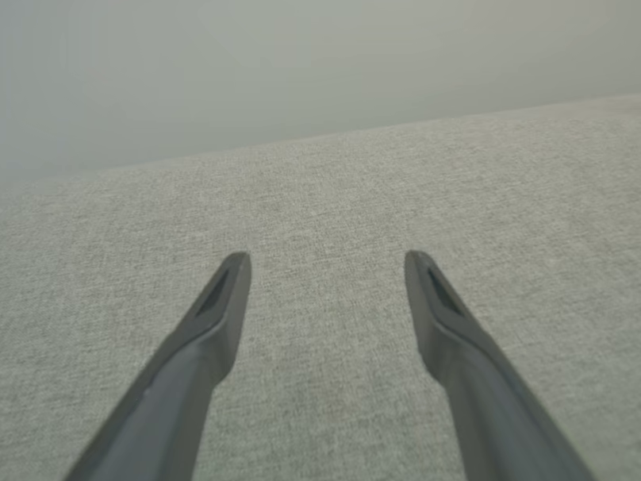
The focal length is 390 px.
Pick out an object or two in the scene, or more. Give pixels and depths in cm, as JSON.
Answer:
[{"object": "white wall", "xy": [280, 53], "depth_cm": 47.6}]

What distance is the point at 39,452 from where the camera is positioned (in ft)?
0.367

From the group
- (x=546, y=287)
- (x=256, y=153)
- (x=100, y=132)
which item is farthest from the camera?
(x=100, y=132)

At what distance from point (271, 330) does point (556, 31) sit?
23.85 inches

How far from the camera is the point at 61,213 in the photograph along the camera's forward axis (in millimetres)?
222

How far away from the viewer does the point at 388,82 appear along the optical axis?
0.526 meters

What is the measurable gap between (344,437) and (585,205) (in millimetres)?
163

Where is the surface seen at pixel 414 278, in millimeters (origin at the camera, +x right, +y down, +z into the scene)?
(23, 9, 96)

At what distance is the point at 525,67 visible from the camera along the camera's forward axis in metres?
0.550

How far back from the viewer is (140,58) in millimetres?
449

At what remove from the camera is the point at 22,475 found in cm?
10.7

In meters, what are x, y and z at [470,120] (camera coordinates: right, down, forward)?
(0.119, -0.096, 0.308)

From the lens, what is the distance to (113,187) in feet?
0.818

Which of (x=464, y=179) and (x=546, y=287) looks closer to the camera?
(x=546, y=287)

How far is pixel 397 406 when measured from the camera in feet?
0.384

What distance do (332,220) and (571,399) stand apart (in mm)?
119

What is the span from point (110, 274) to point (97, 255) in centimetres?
1.9

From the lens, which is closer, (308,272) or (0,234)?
(308,272)
